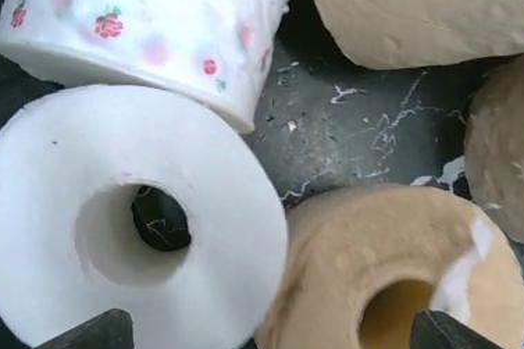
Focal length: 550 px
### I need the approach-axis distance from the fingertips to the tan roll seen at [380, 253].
roughly 5.5 cm

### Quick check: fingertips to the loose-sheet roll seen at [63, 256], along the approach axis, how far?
roughly 4.0 cm

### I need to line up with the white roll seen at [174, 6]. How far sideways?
3.5 cm left

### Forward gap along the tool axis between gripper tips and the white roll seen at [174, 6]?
roughly 11.3 cm

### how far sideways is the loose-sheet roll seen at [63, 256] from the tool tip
7.3 cm left

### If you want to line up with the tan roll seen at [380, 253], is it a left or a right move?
right

